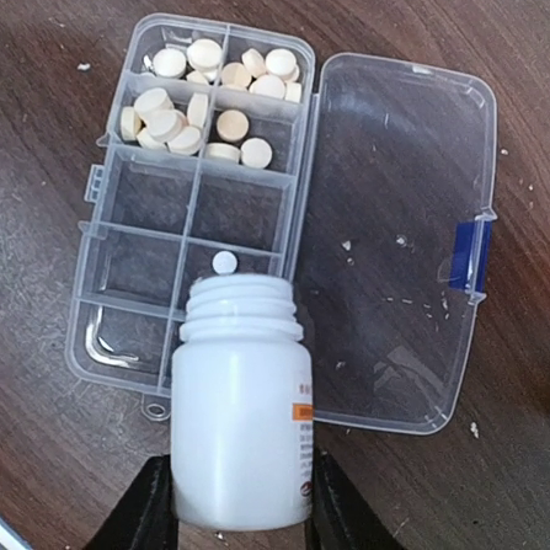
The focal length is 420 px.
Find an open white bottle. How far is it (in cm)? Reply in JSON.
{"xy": [241, 416], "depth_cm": 7.8}
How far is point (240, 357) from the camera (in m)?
0.082
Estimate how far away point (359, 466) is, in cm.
14.9
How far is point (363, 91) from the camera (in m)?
0.152
